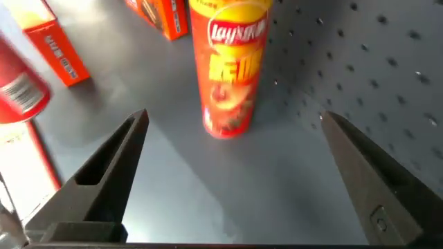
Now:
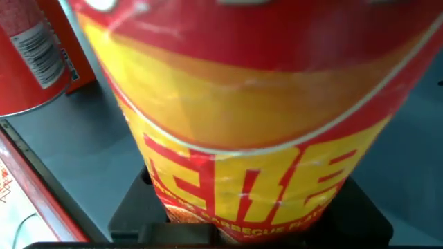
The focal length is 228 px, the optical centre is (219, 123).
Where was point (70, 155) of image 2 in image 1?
[62, 137]
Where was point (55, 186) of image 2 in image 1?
[50, 156]
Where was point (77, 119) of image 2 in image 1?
[71, 110]
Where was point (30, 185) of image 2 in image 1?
[37, 152]
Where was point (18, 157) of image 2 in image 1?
[32, 131]
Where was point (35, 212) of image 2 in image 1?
[38, 169]
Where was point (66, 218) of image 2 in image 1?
[53, 177]
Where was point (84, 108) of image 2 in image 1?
[77, 103]
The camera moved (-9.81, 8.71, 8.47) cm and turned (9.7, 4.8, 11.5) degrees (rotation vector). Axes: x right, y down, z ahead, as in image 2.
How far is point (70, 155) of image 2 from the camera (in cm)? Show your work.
Match in image 1: (62, 137)
Lens distortion: small
Corrected for the turn = (62, 137) rotated by (-9.7, -4.8, -11.5) degrees = (36, 215)
Parallax in y = 215 - 155 = 60 px
Pixels from centre = 215 - 123 = 92 px
Depth = (focal length * move down - pixels from centre * move ahead) / parallax = (228 * 8.71 - 92 * 8.47) / 60 = (1985.88 - 779.24) / 60 = 1206.64 / 60 = 20.1 cm
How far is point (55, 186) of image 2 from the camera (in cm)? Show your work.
Match in image 1: (50, 156)
Lens distortion: small
Corrected for the turn = (50, 156) rotated by (-9.7, -4.8, -11.5) degrees = (23, 241)
Parallax in y = 241 - 186 = 55 px
Pixels from centre = 241 - 123 = 118 px
Depth = (focal length * move down - pixels from centre * move ahead) / parallax = (228 * 8.71 - 118 * 8.47) / 55 = (1985.88 - 999.46) / 55 = 986.42 / 55 = 17.9 cm
